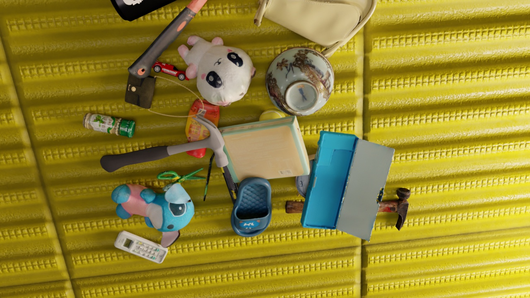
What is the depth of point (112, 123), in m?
0.856
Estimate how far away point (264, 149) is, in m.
0.860
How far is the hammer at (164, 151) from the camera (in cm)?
88.1
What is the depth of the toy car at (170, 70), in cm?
85.0
